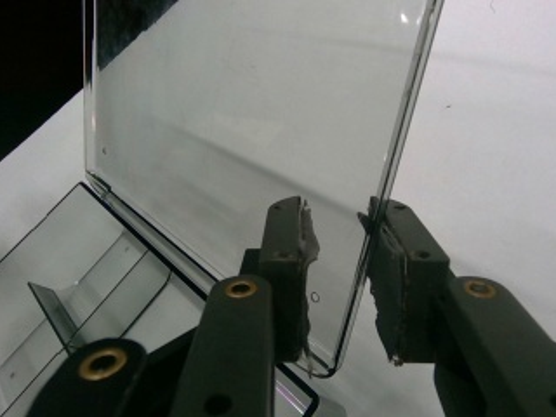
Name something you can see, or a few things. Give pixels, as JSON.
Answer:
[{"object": "clear lid", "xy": [242, 131]}]

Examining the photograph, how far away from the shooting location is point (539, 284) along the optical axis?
134 millimetres

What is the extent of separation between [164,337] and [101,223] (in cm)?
8.5

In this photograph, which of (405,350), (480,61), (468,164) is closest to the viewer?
(405,350)

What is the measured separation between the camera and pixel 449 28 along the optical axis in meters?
0.23

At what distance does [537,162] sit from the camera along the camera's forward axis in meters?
0.16

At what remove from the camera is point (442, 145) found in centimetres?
18.5

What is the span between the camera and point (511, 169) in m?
0.16

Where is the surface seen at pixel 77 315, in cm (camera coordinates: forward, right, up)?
(22.4, -11.4, -6.1)

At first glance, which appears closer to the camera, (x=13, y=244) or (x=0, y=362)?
(x=0, y=362)

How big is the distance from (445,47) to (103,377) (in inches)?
9.49

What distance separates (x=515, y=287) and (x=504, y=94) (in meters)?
0.10

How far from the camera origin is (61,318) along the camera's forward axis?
0.672ft

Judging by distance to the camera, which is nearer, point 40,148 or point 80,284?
point 80,284

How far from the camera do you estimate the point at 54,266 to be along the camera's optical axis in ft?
0.74

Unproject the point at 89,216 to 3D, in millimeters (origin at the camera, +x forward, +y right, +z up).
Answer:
(227, -109, -4)

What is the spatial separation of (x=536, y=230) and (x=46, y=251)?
0.800 feet

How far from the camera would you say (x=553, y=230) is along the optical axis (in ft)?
0.47
